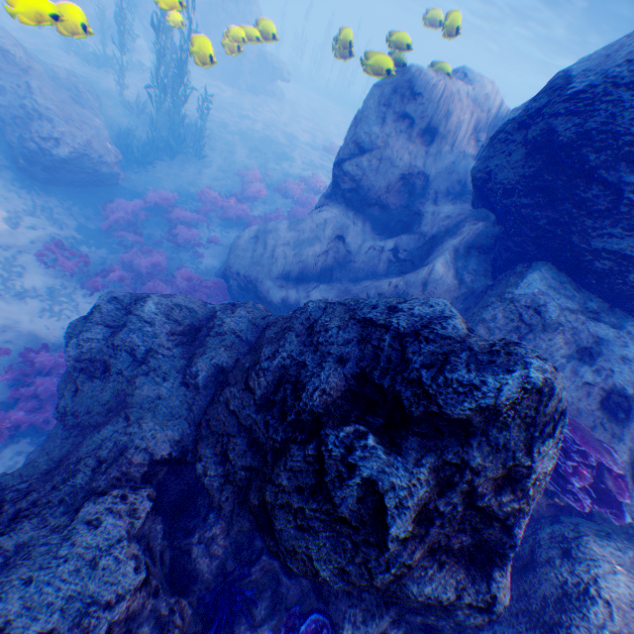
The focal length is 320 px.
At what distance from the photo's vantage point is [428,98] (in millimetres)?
8055

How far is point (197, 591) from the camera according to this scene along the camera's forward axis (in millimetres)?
3465

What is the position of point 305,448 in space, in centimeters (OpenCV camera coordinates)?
(-9, 103, 249)

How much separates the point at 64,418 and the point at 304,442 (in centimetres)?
408

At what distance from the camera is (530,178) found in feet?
18.3

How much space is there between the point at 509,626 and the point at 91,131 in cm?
1854

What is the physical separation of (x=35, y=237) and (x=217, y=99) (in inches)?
690

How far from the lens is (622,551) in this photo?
3795 millimetres

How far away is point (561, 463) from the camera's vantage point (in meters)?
4.11

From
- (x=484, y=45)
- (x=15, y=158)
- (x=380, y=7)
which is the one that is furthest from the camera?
(x=380, y=7)

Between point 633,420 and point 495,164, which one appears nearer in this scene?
point 633,420

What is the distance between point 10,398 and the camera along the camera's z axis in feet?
23.3

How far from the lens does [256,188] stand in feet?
53.2

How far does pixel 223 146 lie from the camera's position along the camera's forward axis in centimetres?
1820

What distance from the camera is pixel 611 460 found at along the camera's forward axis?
3896 millimetres

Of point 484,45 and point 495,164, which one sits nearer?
point 495,164

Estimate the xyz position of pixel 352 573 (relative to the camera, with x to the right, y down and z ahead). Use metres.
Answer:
(0.24, 1.76, 2.18)

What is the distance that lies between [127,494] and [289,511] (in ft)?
6.13

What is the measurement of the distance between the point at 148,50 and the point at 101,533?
3227cm

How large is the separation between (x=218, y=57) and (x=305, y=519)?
3305 cm

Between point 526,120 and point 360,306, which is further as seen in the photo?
point 526,120

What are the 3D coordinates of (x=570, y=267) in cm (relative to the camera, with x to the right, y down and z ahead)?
(425, -82, 533)

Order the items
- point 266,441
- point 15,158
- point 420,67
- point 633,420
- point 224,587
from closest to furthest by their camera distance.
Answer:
point 266,441 < point 224,587 < point 633,420 < point 420,67 < point 15,158
